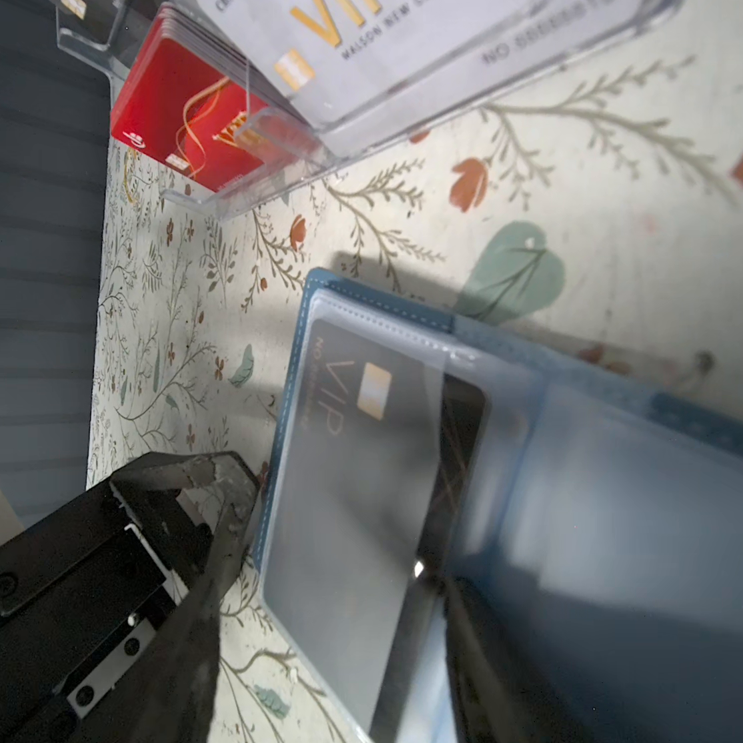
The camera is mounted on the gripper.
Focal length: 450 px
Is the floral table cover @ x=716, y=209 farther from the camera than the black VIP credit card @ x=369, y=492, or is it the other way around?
Looks like the black VIP credit card.
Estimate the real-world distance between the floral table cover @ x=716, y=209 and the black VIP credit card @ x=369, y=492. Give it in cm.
Close to 8.1 centimetres.
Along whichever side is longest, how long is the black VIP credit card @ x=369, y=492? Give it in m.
around 0.084 metres
